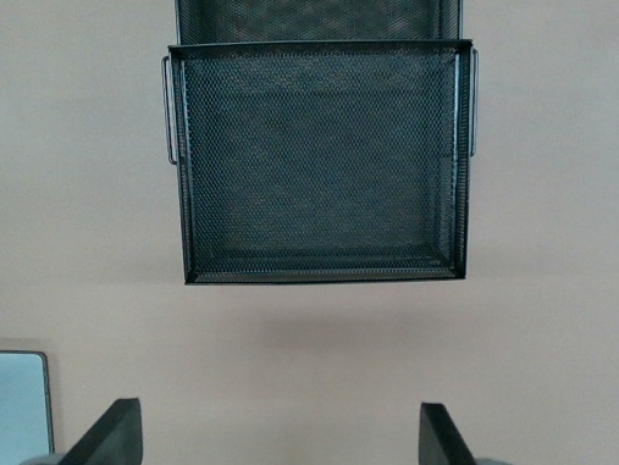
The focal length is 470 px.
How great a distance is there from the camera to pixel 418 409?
0.587 metres

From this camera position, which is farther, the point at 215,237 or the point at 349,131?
the point at 349,131

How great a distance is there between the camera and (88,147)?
547 mm

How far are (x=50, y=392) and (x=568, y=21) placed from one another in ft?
2.486

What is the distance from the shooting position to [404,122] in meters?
0.523

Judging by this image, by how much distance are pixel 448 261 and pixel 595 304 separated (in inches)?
9.97

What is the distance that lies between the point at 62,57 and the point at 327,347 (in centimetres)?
45.3

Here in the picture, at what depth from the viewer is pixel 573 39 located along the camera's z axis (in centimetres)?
52.4

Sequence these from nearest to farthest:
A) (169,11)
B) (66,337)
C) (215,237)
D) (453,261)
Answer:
(453,261)
(215,237)
(169,11)
(66,337)

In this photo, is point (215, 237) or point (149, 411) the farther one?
point (149, 411)

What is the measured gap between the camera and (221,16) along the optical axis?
52.1 centimetres

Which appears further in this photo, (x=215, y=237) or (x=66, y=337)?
(x=66, y=337)

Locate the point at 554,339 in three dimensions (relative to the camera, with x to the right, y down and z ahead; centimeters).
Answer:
(30.3, 13.3, 57.3)

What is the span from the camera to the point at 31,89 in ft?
1.767

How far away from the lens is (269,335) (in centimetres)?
57.6

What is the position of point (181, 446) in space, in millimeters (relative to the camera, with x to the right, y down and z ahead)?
(-164, 274, 600)

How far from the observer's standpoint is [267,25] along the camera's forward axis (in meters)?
0.524

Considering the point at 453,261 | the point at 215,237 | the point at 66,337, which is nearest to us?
the point at 453,261

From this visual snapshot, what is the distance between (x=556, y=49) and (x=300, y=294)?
0.404m

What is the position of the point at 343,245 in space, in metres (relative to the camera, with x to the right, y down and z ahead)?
(0.040, 0.016, 0.552)

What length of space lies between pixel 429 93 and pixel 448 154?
8.0cm

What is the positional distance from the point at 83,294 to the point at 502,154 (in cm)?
52.5

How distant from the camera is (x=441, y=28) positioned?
1.561 ft
